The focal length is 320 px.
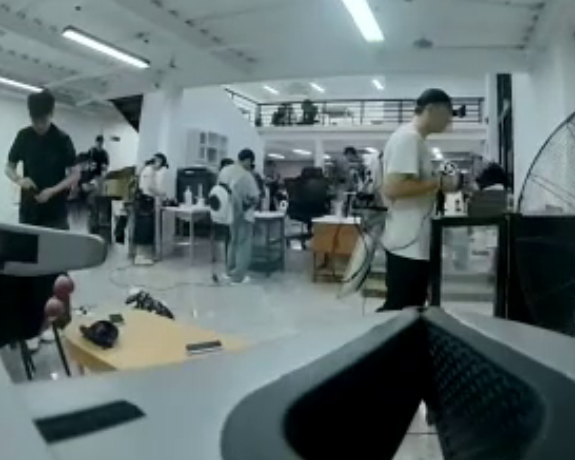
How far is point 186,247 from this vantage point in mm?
5627

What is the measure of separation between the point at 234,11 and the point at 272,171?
252.1 centimetres

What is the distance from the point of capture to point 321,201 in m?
4.719

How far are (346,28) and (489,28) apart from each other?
1.715m

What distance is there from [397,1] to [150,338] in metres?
3.307

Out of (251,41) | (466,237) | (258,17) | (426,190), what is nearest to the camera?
(466,237)

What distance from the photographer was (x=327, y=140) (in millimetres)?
4725

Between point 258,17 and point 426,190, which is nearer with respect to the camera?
point 426,190

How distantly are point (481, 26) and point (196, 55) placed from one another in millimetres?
3875

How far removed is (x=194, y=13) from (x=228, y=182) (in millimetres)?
1943

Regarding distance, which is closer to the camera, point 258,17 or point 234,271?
point 258,17

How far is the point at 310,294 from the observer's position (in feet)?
12.004

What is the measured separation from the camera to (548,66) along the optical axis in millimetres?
2162

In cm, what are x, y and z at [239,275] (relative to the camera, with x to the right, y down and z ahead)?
(-59.8, 55.4, 421.0)

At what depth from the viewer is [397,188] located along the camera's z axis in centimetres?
152.8

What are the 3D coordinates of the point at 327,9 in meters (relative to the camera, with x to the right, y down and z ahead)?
(0.258, -2.272, 2.870)

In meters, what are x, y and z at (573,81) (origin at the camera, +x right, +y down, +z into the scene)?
(2.496, -1.285, 1.826)

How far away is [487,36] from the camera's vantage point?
274.5cm

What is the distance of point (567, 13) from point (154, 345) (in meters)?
3.655

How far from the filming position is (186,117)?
5626mm

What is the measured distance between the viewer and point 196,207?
5.153 m

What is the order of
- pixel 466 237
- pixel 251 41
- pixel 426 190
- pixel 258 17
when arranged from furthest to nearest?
pixel 251 41 > pixel 258 17 > pixel 426 190 > pixel 466 237

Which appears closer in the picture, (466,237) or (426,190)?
(466,237)
